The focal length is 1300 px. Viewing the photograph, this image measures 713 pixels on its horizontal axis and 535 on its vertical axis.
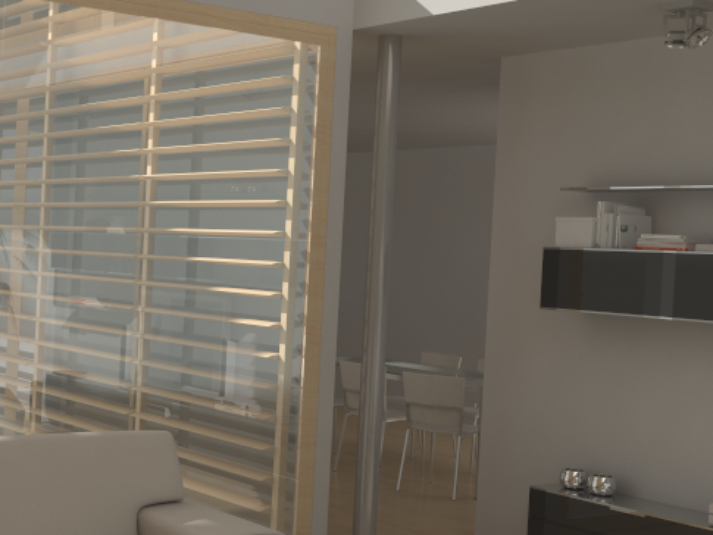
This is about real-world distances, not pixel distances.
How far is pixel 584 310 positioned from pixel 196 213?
76.0 inches

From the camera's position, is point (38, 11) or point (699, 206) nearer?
point (38, 11)

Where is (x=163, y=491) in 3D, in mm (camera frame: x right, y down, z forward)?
(-736, 859, 4931)

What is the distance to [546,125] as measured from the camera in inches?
279

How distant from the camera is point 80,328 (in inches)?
223

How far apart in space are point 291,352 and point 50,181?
1548 millimetres

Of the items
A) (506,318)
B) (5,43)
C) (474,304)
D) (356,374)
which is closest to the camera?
(5,43)

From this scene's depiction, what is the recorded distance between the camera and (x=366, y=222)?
46.1ft

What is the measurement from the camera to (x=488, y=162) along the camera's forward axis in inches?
500

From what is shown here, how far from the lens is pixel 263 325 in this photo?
6.31 m

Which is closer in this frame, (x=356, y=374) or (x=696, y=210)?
(x=696, y=210)

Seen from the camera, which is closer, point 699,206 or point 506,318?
point 699,206

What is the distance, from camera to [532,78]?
23.5ft

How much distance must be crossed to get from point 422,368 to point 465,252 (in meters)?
3.08

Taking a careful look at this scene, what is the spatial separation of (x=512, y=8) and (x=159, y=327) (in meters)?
2.13

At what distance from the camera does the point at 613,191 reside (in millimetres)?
6672

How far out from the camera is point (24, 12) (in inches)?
214

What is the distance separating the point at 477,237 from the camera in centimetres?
1278

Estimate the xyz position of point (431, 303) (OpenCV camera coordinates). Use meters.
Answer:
(0.74, 0.36, 13.23)

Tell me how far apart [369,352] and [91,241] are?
5.54 feet

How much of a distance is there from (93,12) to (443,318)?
7.87 metres

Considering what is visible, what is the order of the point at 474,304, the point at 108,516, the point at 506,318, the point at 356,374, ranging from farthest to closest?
the point at 474,304 > the point at 356,374 > the point at 506,318 > the point at 108,516

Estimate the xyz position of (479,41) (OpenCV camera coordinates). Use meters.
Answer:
(0.63, -1.16, 6.85)
